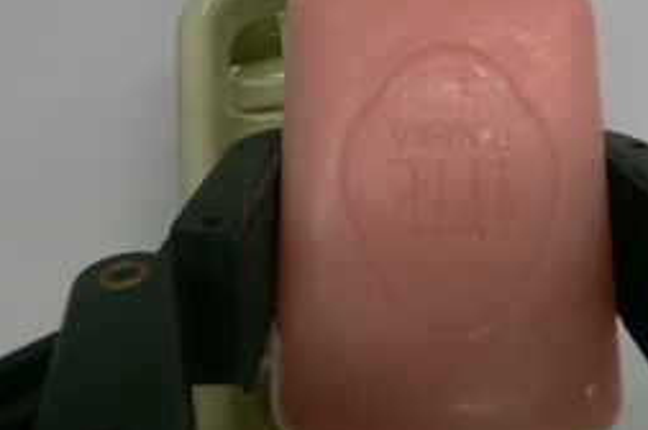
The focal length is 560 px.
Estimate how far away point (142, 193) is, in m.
0.153
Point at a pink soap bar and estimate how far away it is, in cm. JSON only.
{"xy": [446, 346], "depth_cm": 7.7}
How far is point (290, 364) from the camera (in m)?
0.078
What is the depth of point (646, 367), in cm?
14.6
